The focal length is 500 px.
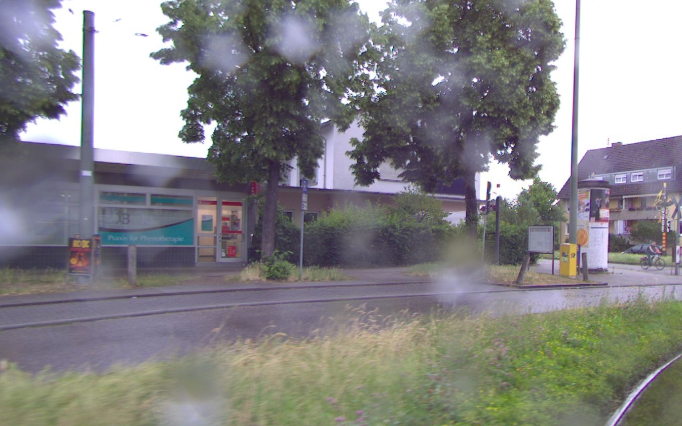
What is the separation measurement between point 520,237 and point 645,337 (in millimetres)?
19462

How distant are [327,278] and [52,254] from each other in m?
9.70

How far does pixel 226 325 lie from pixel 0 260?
301 inches

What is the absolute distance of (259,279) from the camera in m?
14.0

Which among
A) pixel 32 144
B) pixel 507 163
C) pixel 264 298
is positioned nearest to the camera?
pixel 264 298

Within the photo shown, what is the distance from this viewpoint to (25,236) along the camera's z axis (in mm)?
17567

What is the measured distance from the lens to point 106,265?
17672 millimetres

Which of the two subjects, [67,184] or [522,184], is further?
[522,184]

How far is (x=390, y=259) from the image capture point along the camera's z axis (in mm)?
22272

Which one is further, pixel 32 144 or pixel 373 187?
pixel 373 187

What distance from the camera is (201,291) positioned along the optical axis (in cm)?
1184

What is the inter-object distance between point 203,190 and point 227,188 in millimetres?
917

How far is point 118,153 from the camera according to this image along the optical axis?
17299mm

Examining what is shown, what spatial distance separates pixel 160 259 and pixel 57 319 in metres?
10.7

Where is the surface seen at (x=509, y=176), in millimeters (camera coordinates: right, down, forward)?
(6873, -1418, 19783)

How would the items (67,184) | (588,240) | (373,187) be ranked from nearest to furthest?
(67,184) < (588,240) < (373,187)

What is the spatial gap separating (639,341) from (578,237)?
17.0 metres

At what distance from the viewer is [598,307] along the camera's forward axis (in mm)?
8152

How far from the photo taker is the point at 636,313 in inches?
302

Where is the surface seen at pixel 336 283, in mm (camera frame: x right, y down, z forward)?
(-89, 1884, 13710)

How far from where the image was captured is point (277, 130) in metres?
13.8

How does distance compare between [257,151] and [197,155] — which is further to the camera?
[197,155]

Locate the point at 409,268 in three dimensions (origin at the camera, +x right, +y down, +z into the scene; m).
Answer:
(2.60, 1.99, 18.47)
